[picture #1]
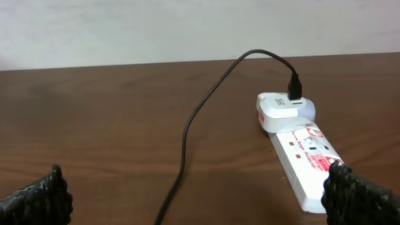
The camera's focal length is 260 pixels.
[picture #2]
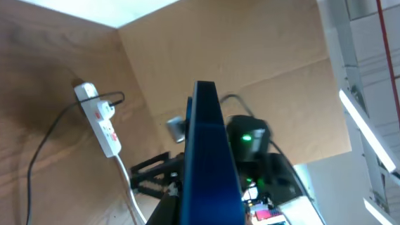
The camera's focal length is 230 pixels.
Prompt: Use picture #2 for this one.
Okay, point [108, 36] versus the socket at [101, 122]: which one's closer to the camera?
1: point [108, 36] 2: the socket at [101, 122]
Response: 2

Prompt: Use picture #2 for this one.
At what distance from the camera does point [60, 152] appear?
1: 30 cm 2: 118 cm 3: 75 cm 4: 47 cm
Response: 4

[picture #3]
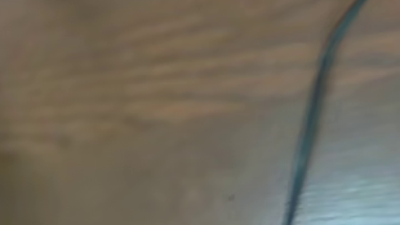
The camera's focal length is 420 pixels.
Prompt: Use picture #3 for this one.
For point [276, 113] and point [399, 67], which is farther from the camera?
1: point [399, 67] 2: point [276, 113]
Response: 2

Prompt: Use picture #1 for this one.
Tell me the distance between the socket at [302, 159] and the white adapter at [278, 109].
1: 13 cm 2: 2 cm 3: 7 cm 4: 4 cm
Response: 3

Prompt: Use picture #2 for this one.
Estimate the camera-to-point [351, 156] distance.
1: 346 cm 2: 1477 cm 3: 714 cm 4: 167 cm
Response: 1

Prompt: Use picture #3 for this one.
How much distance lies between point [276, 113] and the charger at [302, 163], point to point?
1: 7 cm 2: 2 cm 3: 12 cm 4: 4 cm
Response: 4

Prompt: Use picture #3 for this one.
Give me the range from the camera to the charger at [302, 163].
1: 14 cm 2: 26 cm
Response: 2

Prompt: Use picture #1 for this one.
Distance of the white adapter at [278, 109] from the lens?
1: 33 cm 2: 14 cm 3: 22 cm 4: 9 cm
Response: 1

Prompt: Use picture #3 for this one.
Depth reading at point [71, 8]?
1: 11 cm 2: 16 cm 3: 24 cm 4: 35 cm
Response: 4

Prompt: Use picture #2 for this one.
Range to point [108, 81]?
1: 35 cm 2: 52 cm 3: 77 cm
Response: 3

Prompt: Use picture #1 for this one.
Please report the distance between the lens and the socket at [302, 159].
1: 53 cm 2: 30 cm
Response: 2

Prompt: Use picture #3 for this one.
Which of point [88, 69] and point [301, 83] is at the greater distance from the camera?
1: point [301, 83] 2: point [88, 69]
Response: 2

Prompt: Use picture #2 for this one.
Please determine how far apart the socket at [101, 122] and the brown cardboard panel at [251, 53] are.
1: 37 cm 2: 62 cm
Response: 2

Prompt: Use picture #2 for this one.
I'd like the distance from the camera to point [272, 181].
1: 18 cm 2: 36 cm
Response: 2

